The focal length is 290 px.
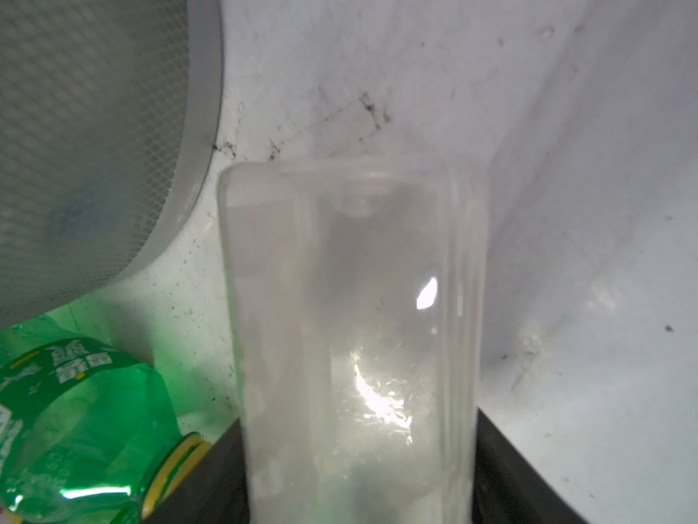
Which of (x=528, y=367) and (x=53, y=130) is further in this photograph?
(x=528, y=367)

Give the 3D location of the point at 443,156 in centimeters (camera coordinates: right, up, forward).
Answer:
(3.3, 3.4, 9.9)

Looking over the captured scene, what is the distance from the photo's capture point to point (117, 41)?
84 millimetres

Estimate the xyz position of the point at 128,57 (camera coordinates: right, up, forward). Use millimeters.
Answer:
(-65, 56, 87)

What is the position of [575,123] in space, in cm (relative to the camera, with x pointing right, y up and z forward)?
(6.9, 3.9, 8.6)

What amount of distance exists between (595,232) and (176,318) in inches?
7.17

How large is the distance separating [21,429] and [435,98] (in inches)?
7.42

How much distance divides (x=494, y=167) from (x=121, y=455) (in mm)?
178

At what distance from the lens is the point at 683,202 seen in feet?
0.268

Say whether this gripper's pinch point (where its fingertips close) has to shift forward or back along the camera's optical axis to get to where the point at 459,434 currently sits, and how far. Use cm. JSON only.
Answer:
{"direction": "back", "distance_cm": 2.1}

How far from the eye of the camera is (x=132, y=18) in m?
0.086

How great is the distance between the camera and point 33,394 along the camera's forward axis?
0.400ft

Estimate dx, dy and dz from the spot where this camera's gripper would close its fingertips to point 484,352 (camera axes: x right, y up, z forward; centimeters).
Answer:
(4.7, 1.7, 1.3)

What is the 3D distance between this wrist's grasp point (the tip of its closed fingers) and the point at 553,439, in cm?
7.4

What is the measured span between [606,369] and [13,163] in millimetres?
179

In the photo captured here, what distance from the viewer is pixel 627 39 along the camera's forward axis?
0.257ft

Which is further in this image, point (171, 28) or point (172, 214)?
point (172, 214)

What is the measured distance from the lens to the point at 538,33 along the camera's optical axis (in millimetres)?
84

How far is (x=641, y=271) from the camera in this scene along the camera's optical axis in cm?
8.8

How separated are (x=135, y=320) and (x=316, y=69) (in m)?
0.152

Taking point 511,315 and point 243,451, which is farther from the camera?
point 511,315

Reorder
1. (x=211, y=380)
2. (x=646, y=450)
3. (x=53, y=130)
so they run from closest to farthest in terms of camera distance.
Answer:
(x=53, y=130)
(x=646, y=450)
(x=211, y=380)

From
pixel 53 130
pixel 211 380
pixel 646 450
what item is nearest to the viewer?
pixel 53 130

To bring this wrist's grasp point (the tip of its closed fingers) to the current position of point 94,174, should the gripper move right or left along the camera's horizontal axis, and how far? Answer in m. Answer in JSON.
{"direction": "left", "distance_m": 0.081}

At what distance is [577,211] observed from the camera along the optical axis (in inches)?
3.55

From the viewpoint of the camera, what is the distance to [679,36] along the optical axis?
2.95 inches

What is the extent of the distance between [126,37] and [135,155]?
3.1 cm
